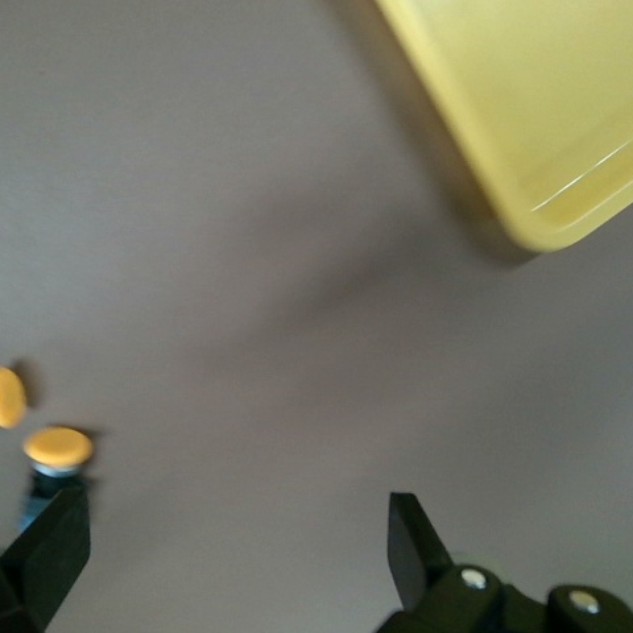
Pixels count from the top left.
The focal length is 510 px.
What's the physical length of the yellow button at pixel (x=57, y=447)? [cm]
4.2 centimeters
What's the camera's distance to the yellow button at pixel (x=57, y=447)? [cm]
33.7 centimeters
